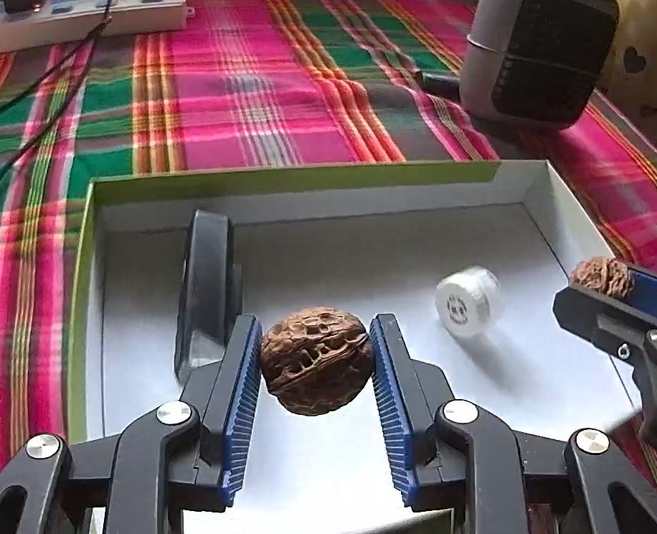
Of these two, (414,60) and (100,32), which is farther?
(414,60)

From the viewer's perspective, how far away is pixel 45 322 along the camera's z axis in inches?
6.30

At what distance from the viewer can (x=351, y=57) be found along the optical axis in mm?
339

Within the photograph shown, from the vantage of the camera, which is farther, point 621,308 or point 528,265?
point 528,265

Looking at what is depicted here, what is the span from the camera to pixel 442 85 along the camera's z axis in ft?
1.04

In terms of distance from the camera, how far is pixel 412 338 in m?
0.19

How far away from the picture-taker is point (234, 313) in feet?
0.54

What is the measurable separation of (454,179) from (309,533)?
0.18 meters

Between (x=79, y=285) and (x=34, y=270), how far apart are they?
0.189 feet

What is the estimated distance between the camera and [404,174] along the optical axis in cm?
21.1

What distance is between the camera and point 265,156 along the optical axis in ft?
0.79

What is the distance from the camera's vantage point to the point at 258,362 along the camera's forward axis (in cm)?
11.3

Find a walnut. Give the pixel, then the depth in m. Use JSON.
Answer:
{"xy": [315, 359], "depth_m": 0.109}

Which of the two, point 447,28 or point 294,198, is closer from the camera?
point 294,198

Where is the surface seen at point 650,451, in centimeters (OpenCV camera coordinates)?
(16.6, 10.1, 17.0)

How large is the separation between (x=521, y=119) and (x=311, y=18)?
0.22m

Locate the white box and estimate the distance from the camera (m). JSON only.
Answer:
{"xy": [315, 186], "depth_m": 0.202}

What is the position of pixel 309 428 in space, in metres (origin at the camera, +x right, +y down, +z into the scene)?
(-0.007, 0.061, 0.158)

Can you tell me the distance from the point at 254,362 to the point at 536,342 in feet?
0.49
